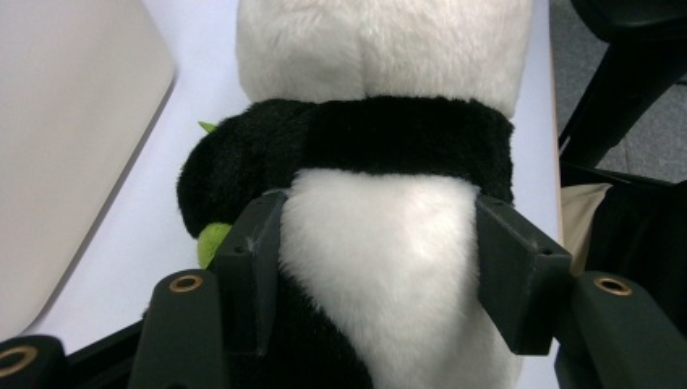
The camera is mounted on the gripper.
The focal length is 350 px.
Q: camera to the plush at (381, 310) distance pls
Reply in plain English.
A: Depth: 0.076 m.
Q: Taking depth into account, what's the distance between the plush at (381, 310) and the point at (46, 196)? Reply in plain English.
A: I get 0.219 m.
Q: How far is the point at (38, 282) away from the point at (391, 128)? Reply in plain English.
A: About 0.234 m.
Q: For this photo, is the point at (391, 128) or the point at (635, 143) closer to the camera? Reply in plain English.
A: I'd say the point at (391, 128).
